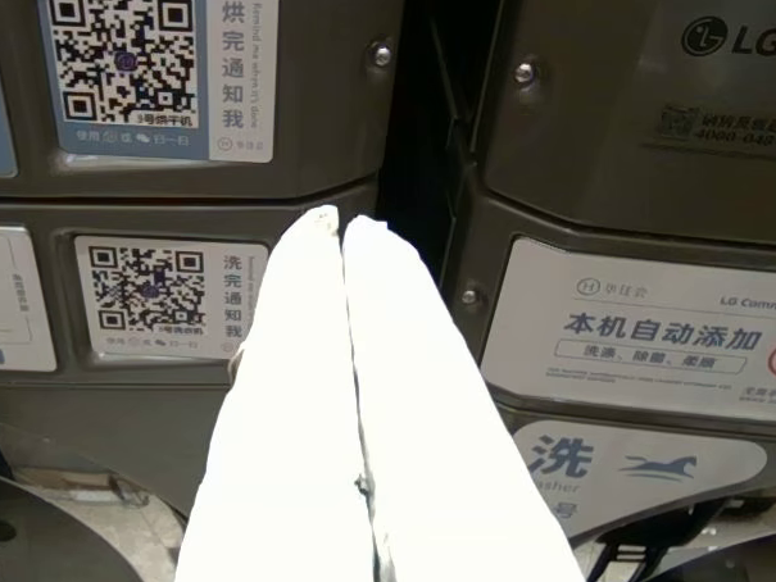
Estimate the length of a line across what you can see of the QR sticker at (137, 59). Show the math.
Physical size ≈ 6.1 cm
Edge pixels: (55, 59), (198, 59)
Size in pixels = 198 - 55 = 143 px
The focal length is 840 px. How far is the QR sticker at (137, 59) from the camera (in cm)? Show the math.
Depth = focal length * physical size / size in pixels = 840 * 6.1 / 143 = 35.8 cm
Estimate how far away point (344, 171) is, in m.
0.412
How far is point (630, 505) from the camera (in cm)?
53.6
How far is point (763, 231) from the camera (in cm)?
39.0
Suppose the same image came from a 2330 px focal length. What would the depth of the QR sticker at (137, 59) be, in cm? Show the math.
Depth = focal length * physical size / size in pixels = 2330 * 6.1 / 143 = 99.4 cm
